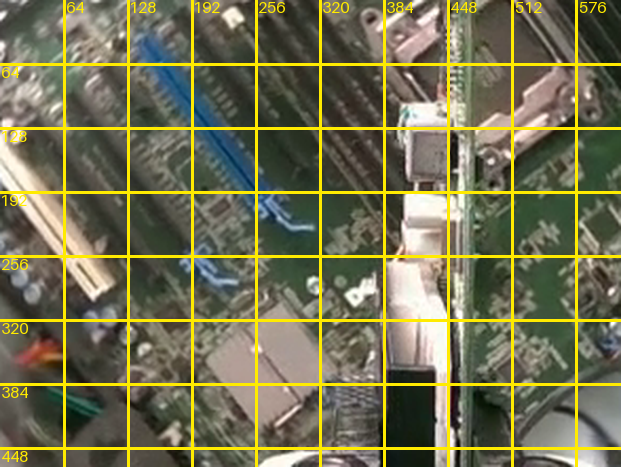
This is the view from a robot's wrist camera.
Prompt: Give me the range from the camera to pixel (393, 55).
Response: 366 millimeters

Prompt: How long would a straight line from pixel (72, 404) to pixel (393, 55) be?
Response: 203 millimeters

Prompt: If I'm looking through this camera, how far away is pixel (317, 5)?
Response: 365 millimeters

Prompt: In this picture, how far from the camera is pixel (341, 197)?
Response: 379 millimeters

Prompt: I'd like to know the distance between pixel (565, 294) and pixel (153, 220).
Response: 191 millimeters

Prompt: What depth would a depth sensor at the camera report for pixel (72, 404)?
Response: 365 millimeters

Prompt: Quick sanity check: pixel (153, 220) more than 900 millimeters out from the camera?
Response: nope

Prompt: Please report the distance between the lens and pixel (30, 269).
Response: 391 millimeters

